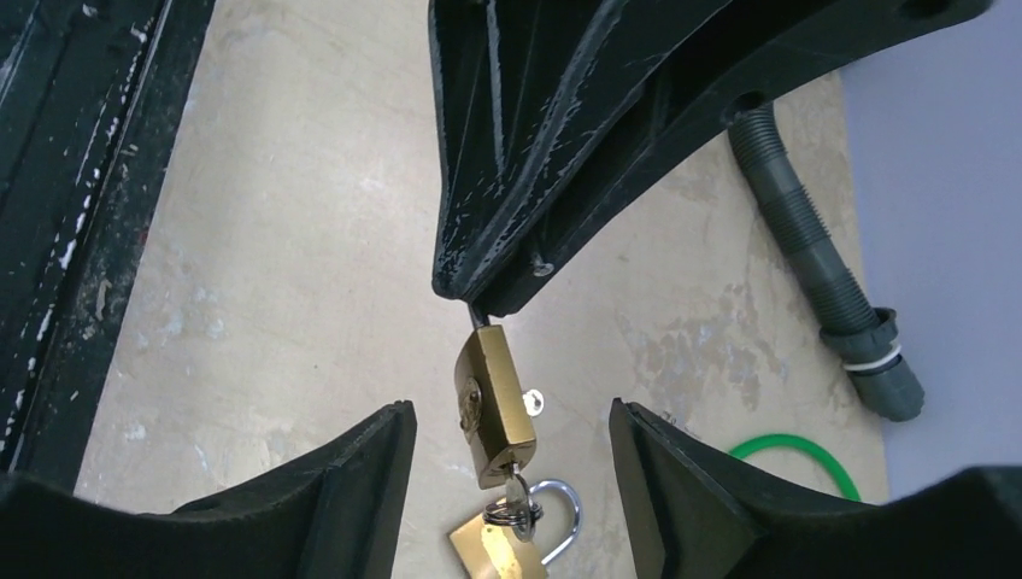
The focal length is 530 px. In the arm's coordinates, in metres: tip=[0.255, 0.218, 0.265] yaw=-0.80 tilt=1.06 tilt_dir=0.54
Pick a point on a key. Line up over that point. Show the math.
Key: at (516, 492)
Where the gripper would land: (376, 439)
Error right in the image ≈ -0.002 m
Error up in the image ≈ -0.018 m
Image right, in the arm's axes = (cos(yaw), sin(yaw)) = (cos(-0.80), sin(-0.80)) = (0.697, -0.717)
Image up, in the arm's axes = (-sin(yaw), cos(yaw)) = (0.717, 0.697)
Move = error right * image right + error up * image up = -0.002 * (0.697, -0.717) + (-0.018) * (0.717, 0.697) = (-0.014, -0.011) m
Goal = tip + move = (0.255, 0.218) + (-0.014, -0.011) = (0.241, 0.207) m
Length of the move = sqrt((-0.014)^2 + (-0.011)^2) = 0.018 m
Lined up to begin with (within 0.02 m)? 0.018 < 0.02, so yes
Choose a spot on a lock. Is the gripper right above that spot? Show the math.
Lock: at (494, 404)
Where the gripper would land: (376, 439)
Error right in the image ≈ -0.013 m (as if seen from straight overhead; perspective puts the point's pixel right of the landing spot)
Error up in the image ≈ 0.003 m
Image right, in the arm's axes = (cos(yaw), sin(yaw)) = (cos(-0.80), sin(-0.80)) = (0.697, -0.717)
Image up, in the arm's axes = (-sin(yaw), cos(yaw)) = (0.717, 0.697)
Move = error right * image right + error up * image up = -0.013 * (0.697, -0.717) + 0.003 * (0.717, 0.697) = (-0.007, 0.011) m
Goal = tip + move = (0.255, 0.218) + (-0.007, 0.011) = (0.248, 0.229) m
Length of the move = sqrt((-0.007)^2 + 0.011^2) = 0.013 m
Lined up (within 0.02 m)? 0.013 < 0.02, so yes
